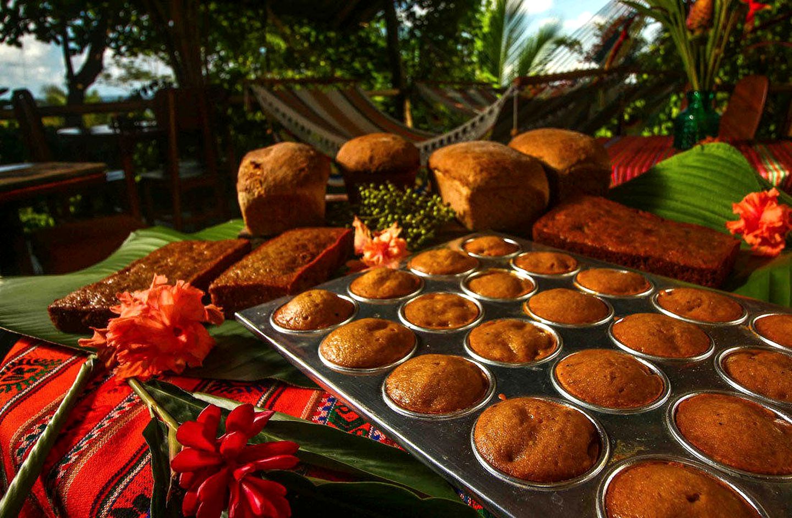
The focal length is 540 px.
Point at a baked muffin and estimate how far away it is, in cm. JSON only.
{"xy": [536, 440], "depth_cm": 29.4}
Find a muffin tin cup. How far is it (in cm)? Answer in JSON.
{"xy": [562, 482], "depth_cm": 27.3}
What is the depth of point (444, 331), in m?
0.400
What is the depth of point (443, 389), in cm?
33.0
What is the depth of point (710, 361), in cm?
35.2
